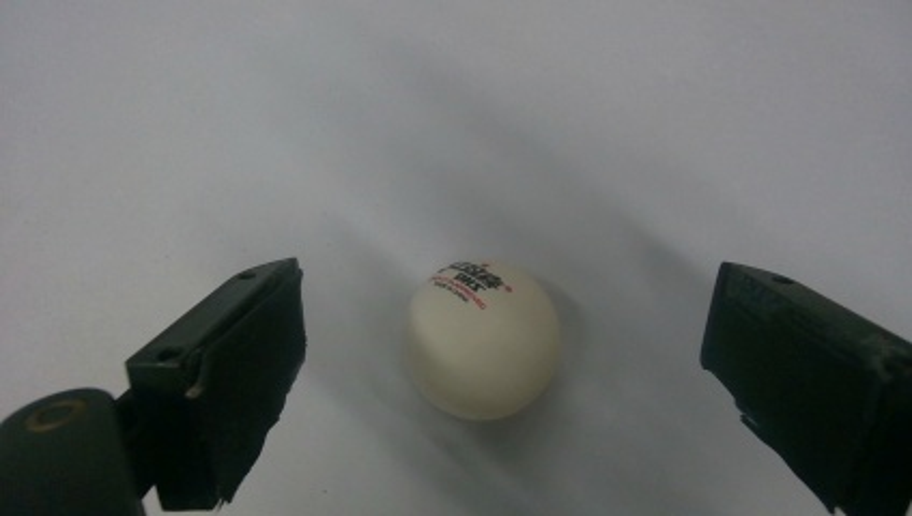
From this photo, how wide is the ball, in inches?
1.4
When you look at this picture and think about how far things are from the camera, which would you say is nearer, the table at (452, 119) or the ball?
ball
